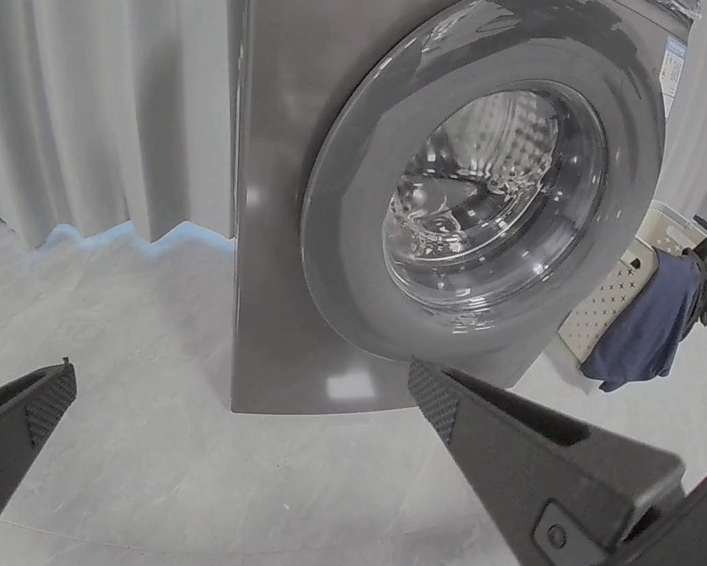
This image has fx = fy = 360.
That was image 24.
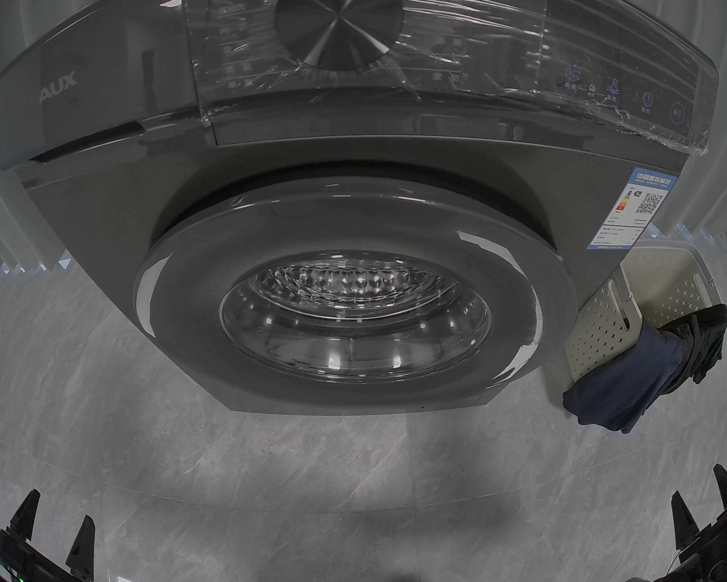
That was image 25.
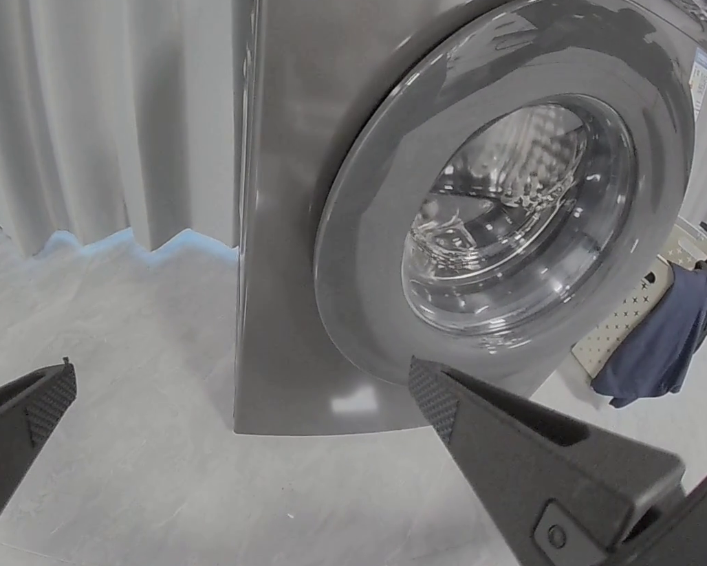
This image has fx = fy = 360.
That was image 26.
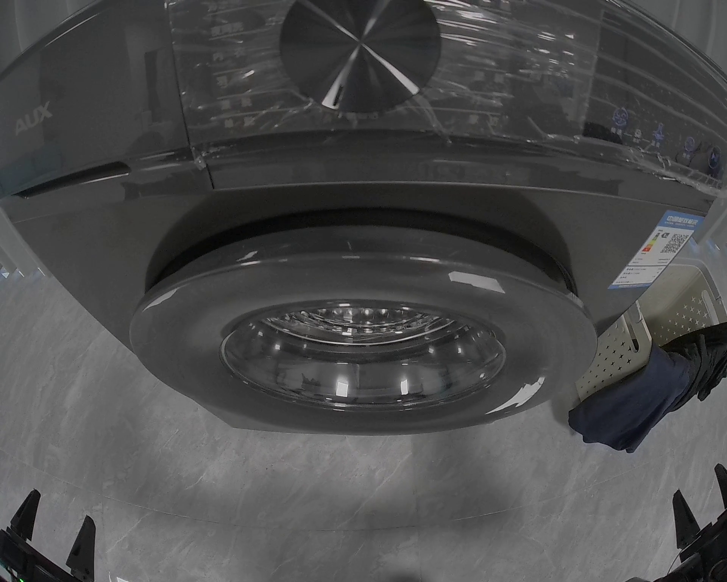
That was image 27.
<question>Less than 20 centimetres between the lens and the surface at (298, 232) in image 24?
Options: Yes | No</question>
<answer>No</answer>
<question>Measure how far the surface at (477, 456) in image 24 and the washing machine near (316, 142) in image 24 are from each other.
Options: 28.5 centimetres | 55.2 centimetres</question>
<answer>28.5 centimetres</answer>
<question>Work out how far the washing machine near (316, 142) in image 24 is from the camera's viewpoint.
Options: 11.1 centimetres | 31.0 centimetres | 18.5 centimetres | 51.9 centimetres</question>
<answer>31.0 centimetres</answer>
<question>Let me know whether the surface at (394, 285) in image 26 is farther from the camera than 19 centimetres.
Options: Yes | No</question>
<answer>Yes</answer>
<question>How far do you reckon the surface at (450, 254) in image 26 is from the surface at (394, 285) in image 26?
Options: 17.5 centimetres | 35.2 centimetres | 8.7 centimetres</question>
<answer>17.5 centimetres</answer>
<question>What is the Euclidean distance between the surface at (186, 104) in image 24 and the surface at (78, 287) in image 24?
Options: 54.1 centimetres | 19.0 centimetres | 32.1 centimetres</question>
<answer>54.1 centimetres</answer>
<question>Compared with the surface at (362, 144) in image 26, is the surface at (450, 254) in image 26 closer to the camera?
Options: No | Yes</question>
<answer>No</answer>
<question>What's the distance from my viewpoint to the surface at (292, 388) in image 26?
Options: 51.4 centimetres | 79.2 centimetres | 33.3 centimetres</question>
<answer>51.4 centimetres</answer>
